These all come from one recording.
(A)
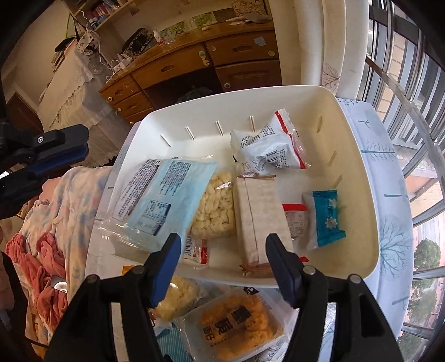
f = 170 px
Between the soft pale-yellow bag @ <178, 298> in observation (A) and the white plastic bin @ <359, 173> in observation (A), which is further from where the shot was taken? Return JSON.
{"estimate": "soft pale-yellow bag"}
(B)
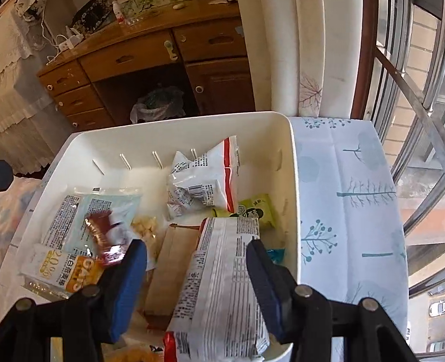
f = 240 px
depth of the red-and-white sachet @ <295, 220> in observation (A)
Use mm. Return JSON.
{"estimate_mm": 194}
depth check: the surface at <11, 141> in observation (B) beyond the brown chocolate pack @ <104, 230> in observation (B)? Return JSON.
{"estimate": true}
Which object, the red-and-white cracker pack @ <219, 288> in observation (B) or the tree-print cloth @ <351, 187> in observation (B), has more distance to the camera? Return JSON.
{"estimate": "tree-print cloth"}
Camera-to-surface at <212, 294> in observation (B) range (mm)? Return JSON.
{"estimate_mm": 144}
